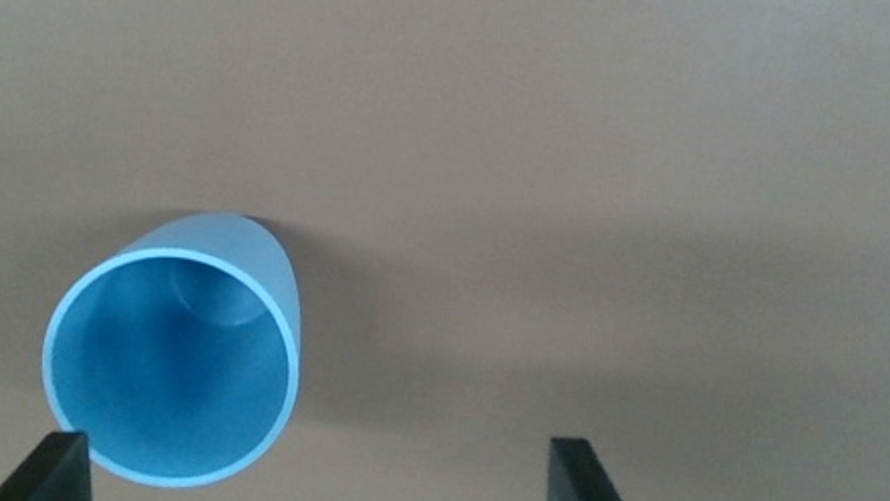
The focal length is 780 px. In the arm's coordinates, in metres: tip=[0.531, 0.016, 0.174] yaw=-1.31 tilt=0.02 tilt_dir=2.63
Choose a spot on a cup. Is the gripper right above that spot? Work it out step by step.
Cup: at (174, 345)
Going straight down, the gripper lands at: (354, 255)
Gap right in the image ≈ -0.074 m
Gap up in the image ≈ -0.030 m
Image right, in the arm's axes = (cos(yaw), sin(yaw)) = (cos(-1.31), sin(-1.31)) = (0.258, -0.966)
Image up, in the arm's axes = (-sin(yaw), cos(yaw)) = (0.966, 0.258)
Move = gap right × image right + gap up × image up = -0.074 × (0.258, -0.966) + (-0.030) × (0.966, 0.258) = (-0.048, 0.064) m
New position = tip + move = (0.531, 0.016) + (-0.048, 0.064) = (0.483, 0.080) m
Distance to move = √((-0.048)² + 0.064²) = 0.080 m
Lined up (within 0.02 m)? 0.080 ≥ 0.02, so no
